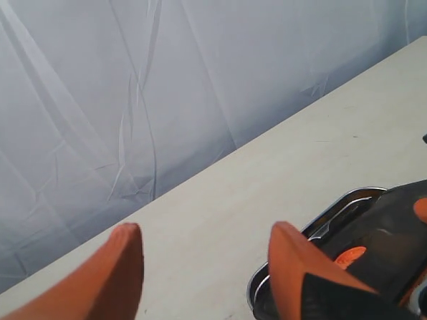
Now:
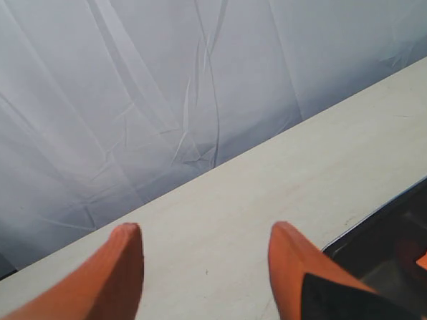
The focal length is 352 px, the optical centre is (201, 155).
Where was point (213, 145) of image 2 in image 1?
[151, 177]
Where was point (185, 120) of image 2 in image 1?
[121, 154]
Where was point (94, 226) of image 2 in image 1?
[25, 273]
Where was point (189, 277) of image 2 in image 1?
hidden
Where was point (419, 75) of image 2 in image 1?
[334, 103]
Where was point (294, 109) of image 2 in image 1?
[228, 138]
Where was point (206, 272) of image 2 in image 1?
[145, 311]
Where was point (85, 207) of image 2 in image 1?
[15, 254]
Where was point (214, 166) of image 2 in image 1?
[154, 198]
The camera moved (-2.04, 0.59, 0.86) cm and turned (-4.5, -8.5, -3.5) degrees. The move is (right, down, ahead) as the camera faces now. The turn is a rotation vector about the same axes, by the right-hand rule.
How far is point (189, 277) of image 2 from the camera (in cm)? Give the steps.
Match in image 1: hidden, so can't triangulate
Estimated depth ≈ 49.7 cm
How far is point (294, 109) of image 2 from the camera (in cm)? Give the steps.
Match in image 1: (228, 138)
Lens distortion: small
Without the rotation = (228, 138) rotated by (4.5, 8.5, 3.5) degrees = (284, 113)
Parallax in x = 284 - 294 = -10 px
Pixels from centre = 284 - 201 = 83 px
Depth = (focal length * move right - pixels from centre * move ahead) / parallax = (352 * (-2.04) - 83 * 0.86) / (-10) = (-718.08 - 71.38) / (-10) = -789.46 / (-10) = 78.9 cm
